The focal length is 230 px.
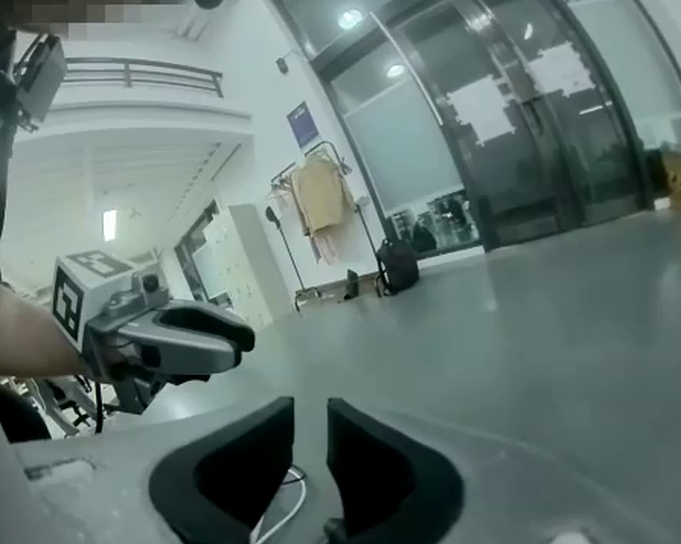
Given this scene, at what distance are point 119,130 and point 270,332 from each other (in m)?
2.405

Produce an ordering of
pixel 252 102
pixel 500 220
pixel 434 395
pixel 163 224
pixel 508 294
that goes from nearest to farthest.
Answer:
pixel 434 395, pixel 508 294, pixel 500 220, pixel 252 102, pixel 163 224

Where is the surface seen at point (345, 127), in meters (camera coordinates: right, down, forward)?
(0.085, -1.608, 2.355)

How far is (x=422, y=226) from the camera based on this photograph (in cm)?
235.0

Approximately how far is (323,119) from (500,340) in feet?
7.890

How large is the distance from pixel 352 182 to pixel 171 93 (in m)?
2.157

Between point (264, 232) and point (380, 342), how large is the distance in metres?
2.381

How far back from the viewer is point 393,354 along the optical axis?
1061 mm

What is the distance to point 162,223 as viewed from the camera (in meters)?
4.202

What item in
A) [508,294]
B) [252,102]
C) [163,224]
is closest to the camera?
[508,294]

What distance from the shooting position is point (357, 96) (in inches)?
86.74

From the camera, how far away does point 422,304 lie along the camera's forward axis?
4.949 ft

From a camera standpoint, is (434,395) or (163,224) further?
(163,224)

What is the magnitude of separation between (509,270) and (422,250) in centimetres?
104.7

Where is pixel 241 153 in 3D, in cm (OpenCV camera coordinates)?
(-133.7, -168.1, 283.6)

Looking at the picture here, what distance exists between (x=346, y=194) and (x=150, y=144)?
7.019ft

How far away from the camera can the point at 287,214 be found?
2.700 m

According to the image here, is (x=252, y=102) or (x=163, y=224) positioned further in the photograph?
(x=163, y=224)

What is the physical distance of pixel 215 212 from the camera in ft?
12.896

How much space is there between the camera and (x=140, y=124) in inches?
58.38

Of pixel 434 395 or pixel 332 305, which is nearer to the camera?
pixel 434 395

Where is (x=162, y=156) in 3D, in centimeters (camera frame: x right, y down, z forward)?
(-234.1, -160.9, 238.1)

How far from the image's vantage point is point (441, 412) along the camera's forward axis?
636 millimetres
